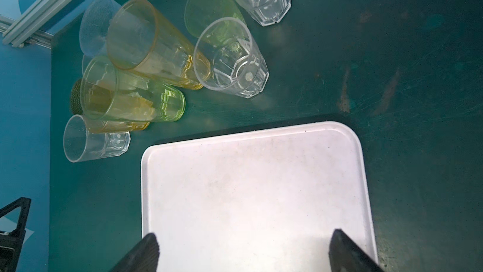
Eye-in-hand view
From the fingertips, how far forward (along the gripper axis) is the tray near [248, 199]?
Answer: roughly 16 cm
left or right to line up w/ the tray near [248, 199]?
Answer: right
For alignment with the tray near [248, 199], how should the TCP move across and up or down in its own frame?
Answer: 2 cm right, then 14 cm down
